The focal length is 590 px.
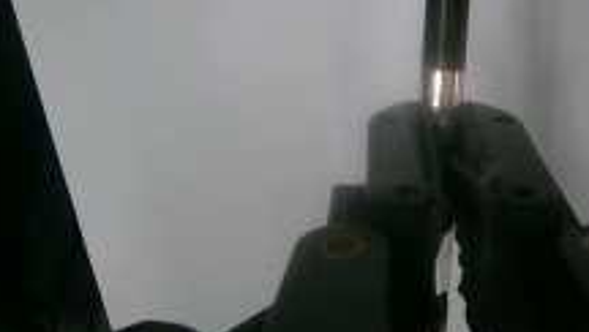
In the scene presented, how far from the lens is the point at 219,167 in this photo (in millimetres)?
186

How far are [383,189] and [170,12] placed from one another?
12.1cm

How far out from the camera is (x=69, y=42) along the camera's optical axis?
18.8cm

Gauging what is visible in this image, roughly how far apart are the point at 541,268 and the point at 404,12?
0.11m

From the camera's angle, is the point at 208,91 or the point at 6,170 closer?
the point at 208,91

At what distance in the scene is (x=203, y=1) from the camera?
0.17 meters

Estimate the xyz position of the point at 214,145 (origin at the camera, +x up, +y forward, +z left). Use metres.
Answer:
(0.006, 0.184, 0.023)

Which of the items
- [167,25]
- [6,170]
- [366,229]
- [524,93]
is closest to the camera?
[366,229]

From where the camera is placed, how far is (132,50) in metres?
0.18

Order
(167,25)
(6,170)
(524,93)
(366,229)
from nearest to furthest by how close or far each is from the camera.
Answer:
(366,229) < (524,93) < (167,25) < (6,170)

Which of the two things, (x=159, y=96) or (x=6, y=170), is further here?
(x=6, y=170)

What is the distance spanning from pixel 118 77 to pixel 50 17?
1.07 inches

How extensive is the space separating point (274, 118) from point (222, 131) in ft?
0.06

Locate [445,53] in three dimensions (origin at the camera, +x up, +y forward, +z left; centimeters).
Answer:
(1.6, 8.3, -2.2)

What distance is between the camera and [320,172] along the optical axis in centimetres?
17.8

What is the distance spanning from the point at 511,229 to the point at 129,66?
5.58 inches

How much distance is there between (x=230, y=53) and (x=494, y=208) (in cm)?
12.0

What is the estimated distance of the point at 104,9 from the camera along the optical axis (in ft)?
0.60

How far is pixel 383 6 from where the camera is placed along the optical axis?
0.16 meters

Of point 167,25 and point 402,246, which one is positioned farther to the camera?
point 167,25

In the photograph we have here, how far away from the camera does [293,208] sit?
183 mm

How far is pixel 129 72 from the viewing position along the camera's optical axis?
7.31 inches

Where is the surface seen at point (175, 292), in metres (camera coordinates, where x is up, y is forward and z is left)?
(-0.040, 0.199, 0.037)
